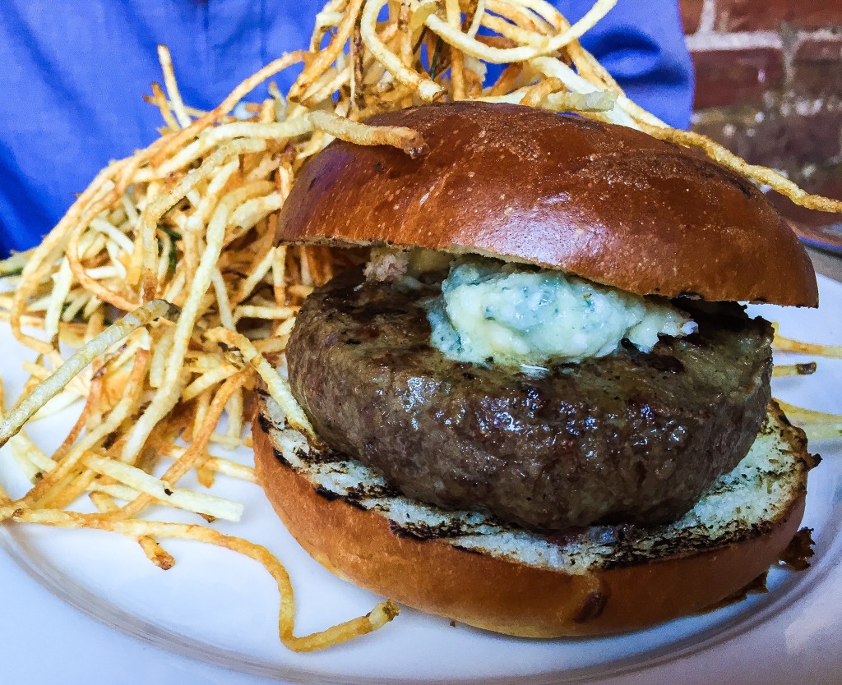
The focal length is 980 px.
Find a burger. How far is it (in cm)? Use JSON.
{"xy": [536, 376], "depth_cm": 20.3}
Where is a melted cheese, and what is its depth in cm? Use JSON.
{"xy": [539, 317], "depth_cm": 20.2}
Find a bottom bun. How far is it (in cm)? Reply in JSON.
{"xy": [527, 558], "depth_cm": 19.8}
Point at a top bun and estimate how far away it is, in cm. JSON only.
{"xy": [555, 203], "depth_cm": 19.2}
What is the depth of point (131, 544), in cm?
23.3
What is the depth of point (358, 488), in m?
0.216
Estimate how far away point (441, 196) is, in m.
0.199
